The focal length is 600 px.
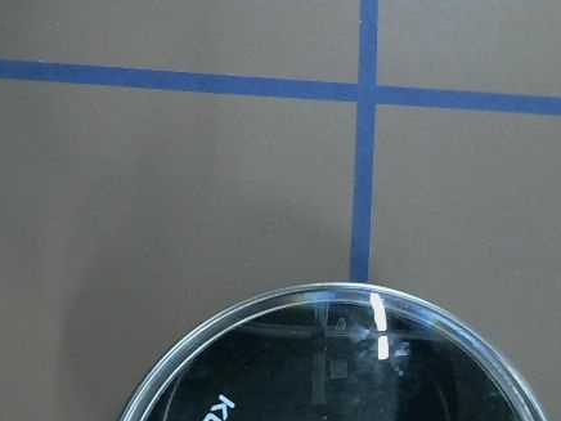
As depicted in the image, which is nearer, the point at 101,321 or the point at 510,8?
the point at 101,321

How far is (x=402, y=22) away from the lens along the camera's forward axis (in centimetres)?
33.0

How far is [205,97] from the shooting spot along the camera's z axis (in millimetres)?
319

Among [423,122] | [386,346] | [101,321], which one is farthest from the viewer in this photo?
[423,122]

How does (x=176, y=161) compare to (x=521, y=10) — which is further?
(x=521, y=10)

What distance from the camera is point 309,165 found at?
1.047 ft

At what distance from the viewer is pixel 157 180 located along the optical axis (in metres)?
0.31

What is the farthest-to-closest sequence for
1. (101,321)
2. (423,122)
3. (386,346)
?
(423,122) > (101,321) > (386,346)

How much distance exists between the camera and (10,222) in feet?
1.00

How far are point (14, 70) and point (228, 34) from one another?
113 mm

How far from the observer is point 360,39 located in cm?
32.7

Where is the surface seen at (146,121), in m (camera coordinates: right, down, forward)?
(-0.071, -0.046, 0.316)

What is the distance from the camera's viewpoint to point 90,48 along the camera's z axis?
317mm

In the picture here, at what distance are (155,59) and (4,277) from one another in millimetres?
137

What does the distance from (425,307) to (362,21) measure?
0.17 meters

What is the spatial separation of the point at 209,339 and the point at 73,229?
0.409 ft

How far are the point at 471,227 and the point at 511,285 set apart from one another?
38 millimetres

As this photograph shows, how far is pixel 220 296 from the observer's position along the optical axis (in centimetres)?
30.9

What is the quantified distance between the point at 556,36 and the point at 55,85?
0.27 m

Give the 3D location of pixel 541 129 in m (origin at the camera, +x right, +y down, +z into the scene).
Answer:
(0.142, -0.044, 0.329)

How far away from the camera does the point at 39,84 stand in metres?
0.31

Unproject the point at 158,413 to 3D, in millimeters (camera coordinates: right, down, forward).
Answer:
(-44, 74, 215)

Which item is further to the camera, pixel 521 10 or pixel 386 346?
pixel 521 10
